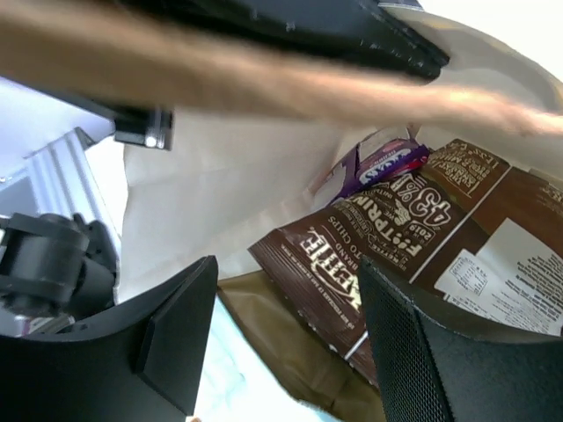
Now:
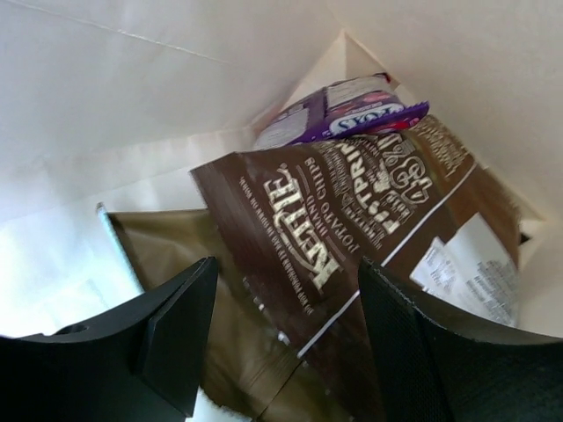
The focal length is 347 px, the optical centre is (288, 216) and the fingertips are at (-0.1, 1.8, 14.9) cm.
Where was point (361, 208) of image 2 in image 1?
[385, 242]
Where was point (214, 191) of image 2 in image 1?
[265, 257]
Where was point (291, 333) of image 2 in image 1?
[338, 344]
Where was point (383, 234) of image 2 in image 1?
[407, 258]
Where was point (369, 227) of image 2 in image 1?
[392, 255]
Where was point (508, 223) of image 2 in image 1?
[549, 219]
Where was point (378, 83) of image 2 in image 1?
[397, 131]
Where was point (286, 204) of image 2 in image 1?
[319, 254]
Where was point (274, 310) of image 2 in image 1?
[324, 330]
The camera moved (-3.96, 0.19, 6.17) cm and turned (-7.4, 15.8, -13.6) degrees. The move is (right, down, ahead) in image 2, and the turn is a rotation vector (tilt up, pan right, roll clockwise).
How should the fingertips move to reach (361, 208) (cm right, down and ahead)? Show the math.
Match in image 1: (385, 242)
Lens distortion: small
With the camera's turn undone = (385, 242) rotated by (7.4, -15.8, 13.6) degrees = (284, 207)
Parallax in x = 284 - 361 = -77 px
Pixels from centre = 284 - 288 = -4 px
Depth = (focal length * move right - pixels from centre * move ahead) / parallax = (347 * (-3.96) - (-4) * 6.17) / (-77) = (-1374.12 - (-24.68)) / (-77) = -1349.44 / (-77) = 17.5 cm
Right of the camera = (x - centre x) * depth / focal length = (361 - 288) * 17.5 / 347 = 3.7 cm
Down from the camera = (y - centre y) * depth / focal length = (208 - 216) * 17.5 / 347 = -0.4 cm
Offset = (right, down, depth) - fingertips = (3.7, -0.4, 17.5) - (-0.1, 1.8, 14.9) = (3.8, -2.2, 2.6) cm
Between the fingers? no
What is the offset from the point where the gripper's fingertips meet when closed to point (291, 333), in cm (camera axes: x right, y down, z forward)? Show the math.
Match in image 1: (338, 344)
Lens distortion: small
With the camera's turn undone = (338, 344) rotated by (7.4, -15.8, 13.6) degrees = (217, 293)
Parallax in x = 217 - 291 = -74 px
Pixels from centre = 217 - 288 = -71 px
Depth = (focal length * move right - pixels from centre * move ahead) / parallax = (347 * (-3.96) - (-71) * 6.17) / (-74) = (-1374.12 - (-438.07)) / (-74) = -936.05 / (-74) = 12.6 cm
Right of the camera = (x - centre x) * depth / focal length = (291 - 288) * 12.6 / 347 = 0.1 cm
Down from the camera = (y - centre y) * depth / focal length = (333 - 216) * 12.6 / 347 = 4.2 cm
Offset = (right, down, depth) - fingertips = (0.1, 4.2, 12.6) - (-0.1, 1.8, 14.9) = (0.2, 2.4, -2.3) cm
Between the fingers? maybe
